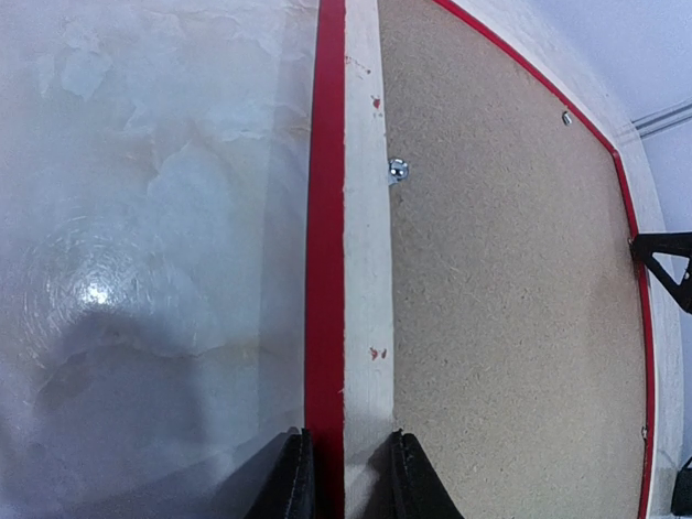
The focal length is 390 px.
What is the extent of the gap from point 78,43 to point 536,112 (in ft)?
0.788

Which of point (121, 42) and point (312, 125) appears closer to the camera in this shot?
point (121, 42)

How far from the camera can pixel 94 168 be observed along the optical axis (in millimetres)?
81

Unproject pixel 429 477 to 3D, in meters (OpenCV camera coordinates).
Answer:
(0.017, 0.044, 0.069)

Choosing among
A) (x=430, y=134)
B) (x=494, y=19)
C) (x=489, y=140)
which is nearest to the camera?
(x=430, y=134)

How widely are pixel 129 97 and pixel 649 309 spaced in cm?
38.9

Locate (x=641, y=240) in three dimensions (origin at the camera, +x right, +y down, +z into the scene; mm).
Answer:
(258, -16, 272)

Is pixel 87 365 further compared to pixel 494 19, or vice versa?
pixel 494 19

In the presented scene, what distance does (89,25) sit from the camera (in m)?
0.083

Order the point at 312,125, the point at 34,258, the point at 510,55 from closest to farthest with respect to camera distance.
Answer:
the point at 34,258 < the point at 312,125 < the point at 510,55

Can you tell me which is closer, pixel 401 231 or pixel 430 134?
pixel 401 231

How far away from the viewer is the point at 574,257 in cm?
19.9

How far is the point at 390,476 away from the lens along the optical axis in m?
0.088

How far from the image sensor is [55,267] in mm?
72

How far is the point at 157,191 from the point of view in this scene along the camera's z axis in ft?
0.292

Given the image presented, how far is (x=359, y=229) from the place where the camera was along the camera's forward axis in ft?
0.329

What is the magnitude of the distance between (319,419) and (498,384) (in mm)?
79

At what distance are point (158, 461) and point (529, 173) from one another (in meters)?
0.202

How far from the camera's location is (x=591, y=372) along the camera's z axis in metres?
0.187

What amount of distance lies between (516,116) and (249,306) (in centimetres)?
18.2

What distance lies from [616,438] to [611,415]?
0.079 ft

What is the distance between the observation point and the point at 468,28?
196 millimetres

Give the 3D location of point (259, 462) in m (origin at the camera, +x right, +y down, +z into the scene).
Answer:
(-0.022, 0.052, 0.089)
